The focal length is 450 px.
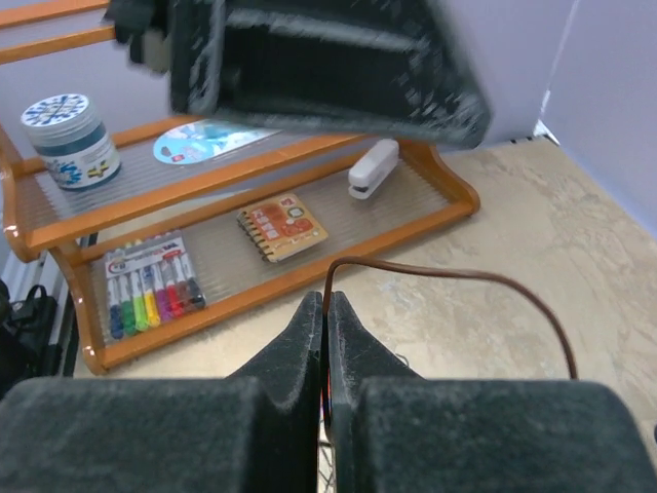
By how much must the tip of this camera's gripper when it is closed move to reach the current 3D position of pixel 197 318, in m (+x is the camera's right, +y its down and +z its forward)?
(-0.140, 0.060, 0.328)

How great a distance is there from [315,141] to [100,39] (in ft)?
0.682

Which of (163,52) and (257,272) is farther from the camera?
(257,272)

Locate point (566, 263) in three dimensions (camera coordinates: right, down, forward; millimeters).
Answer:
(287, 21, 534)

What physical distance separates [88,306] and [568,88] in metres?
0.725

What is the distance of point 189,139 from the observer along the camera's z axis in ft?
1.572

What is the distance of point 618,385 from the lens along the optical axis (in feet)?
1.390

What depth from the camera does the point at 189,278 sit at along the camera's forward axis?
50.5 cm

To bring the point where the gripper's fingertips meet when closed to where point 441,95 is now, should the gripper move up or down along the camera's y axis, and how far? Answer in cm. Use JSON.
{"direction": "up", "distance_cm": 5.9}

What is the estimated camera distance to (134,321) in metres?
0.468

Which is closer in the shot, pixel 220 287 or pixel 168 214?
pixel 220 287

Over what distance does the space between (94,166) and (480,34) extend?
53.7 centimetres

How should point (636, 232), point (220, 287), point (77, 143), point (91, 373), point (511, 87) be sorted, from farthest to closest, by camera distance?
point (511, 87)
point (636, 232)
point (220, 287)
point (91, 373)
point (77, 143)

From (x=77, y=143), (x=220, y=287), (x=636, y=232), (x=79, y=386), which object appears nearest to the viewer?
(x=79, y=386)

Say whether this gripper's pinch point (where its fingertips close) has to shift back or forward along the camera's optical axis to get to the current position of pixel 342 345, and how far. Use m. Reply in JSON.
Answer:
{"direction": "back", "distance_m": 0.056}

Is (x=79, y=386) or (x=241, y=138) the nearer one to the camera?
(x=79, y=386)

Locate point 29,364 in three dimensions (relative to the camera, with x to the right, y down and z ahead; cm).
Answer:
(-30.9, 12.1, 45.4)

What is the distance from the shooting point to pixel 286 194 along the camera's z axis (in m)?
0.612

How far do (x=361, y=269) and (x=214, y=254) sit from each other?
0.607ft

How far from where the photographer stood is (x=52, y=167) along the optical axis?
1.344ft

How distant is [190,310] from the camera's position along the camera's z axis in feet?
1.579

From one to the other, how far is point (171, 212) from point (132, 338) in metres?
0.228

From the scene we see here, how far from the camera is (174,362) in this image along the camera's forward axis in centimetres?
47.0

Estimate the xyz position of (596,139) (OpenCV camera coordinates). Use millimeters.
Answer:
(387, -155, 640)

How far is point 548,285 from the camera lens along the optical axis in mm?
514

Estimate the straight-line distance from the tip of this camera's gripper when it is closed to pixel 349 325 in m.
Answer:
0.041

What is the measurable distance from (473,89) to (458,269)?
0.437m
